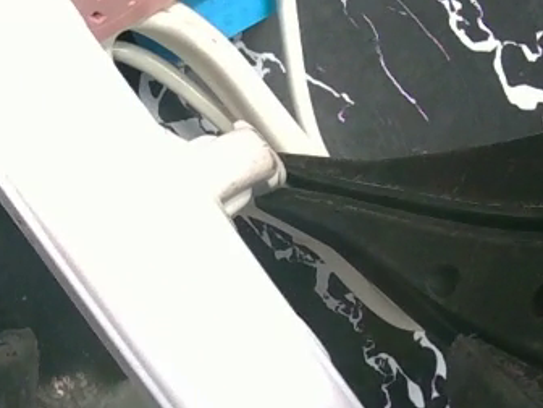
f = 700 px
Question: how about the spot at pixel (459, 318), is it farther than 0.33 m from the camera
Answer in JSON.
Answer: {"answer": false}

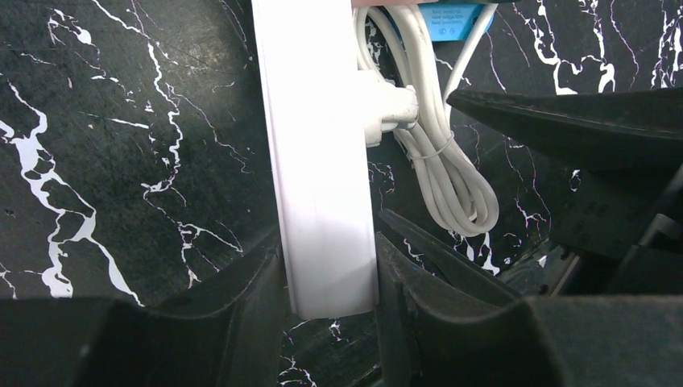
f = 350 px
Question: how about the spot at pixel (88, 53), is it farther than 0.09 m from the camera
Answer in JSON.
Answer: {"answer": true}

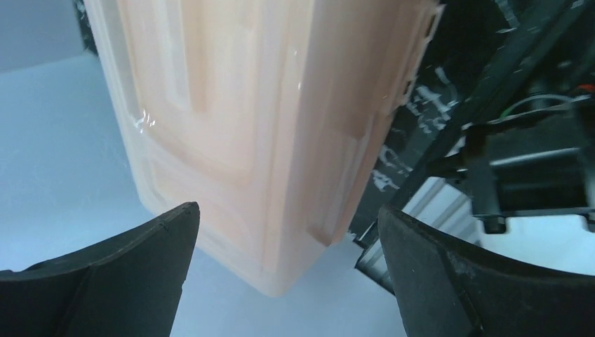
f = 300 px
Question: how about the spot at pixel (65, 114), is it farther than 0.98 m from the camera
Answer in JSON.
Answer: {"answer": false}

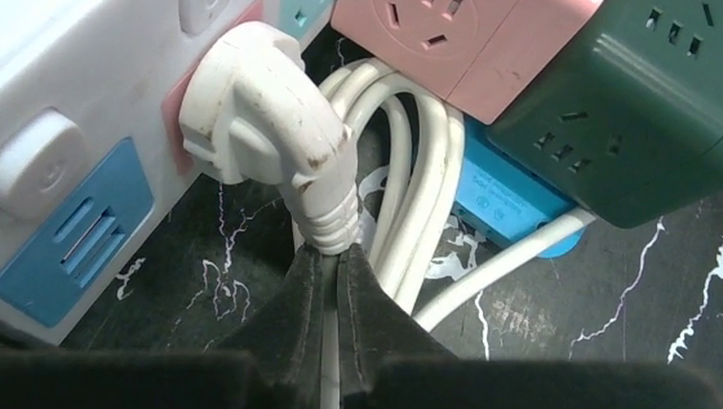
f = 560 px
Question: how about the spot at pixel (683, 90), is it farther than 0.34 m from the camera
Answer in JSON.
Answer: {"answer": false}

